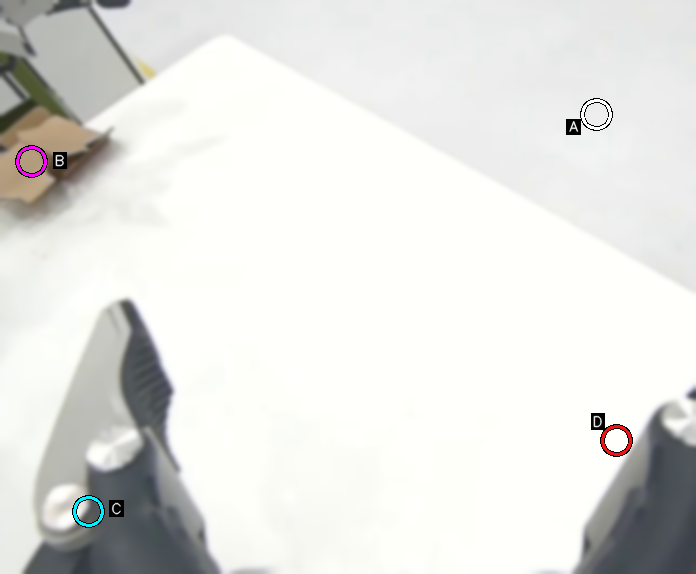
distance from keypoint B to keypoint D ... 65.1 cm.
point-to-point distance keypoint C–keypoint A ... 145.5 cm.
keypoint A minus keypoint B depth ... 64.6 cm.
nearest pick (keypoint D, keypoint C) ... Keypoint C.
